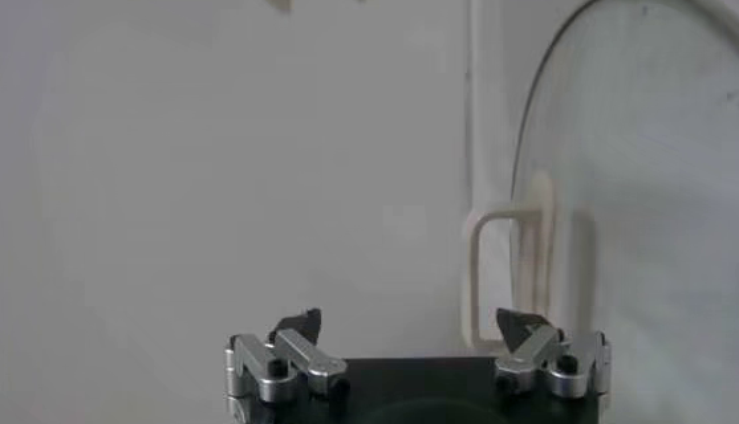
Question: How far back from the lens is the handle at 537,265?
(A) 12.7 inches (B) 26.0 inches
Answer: (A) 12.7 inches

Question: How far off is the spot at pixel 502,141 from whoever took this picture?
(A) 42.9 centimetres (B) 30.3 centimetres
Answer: (A) 42.9 centimetres

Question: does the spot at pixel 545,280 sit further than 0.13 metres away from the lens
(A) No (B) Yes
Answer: (B) Yes

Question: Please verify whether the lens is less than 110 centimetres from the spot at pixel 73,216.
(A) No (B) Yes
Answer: (B) Yes

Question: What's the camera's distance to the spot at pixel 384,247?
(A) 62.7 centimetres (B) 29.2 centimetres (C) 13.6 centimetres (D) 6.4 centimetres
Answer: (A) 62.7 centimetres

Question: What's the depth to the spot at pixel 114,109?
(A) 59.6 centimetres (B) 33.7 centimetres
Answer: (A) 59.6 centimetres

